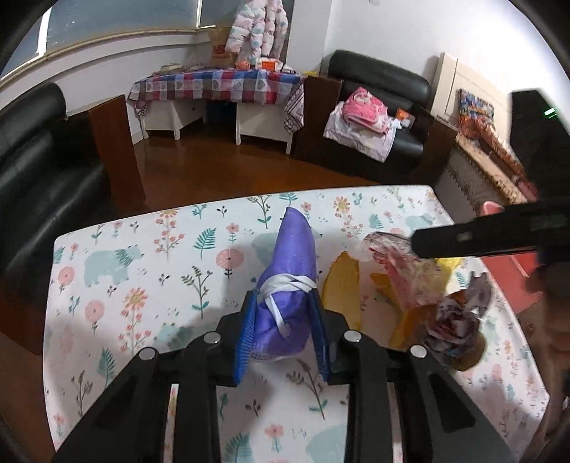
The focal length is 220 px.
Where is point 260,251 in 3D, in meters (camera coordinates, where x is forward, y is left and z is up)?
(0.190, 0.020, -0.008)

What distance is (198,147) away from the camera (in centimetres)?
135.2

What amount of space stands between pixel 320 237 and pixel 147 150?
1680mm

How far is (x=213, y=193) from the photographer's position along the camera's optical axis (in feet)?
3.384

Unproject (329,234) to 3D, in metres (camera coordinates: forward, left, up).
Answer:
(0.214, -0.046, 0.008)

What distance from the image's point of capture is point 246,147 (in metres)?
1.383

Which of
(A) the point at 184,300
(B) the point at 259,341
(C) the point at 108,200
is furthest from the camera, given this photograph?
(C) the point at 108,200

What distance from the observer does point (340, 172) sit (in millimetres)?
1282

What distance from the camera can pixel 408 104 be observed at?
3.847 ft

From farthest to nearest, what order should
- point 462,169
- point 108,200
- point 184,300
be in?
point 462,169 → point 108,200 → point 184,300

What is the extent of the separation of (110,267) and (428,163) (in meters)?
1.427

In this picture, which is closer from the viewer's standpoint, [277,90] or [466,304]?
[466,304]

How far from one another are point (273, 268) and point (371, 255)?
78 millimetres

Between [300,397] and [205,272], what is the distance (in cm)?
11.8

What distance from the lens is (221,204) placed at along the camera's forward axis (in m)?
0.206

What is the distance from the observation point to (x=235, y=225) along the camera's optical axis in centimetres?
20.0

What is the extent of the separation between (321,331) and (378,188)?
23.6 cm

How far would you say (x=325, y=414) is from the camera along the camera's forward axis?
0.109m

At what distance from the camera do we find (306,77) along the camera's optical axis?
3.037 ft

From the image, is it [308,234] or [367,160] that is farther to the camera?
[367,160]

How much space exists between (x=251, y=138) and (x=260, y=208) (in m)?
1.442

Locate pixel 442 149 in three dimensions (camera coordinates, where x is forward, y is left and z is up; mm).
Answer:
(942, -920, 534)

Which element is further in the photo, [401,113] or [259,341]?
[401,113]
